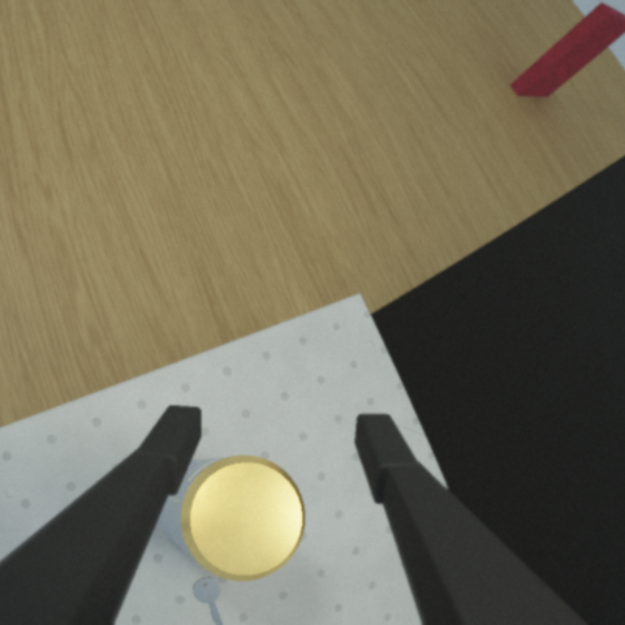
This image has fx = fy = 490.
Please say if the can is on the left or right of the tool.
Left.
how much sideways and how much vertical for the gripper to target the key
Left by 5.4 centimeters, down by 19.6 centimeters.
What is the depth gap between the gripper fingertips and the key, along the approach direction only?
15.3 centimeters.
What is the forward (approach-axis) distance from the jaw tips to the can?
8.2 centimeters.
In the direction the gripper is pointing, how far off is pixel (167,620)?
13.6 centimeters.
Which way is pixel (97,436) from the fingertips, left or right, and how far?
Left by 13.2 centimeters.
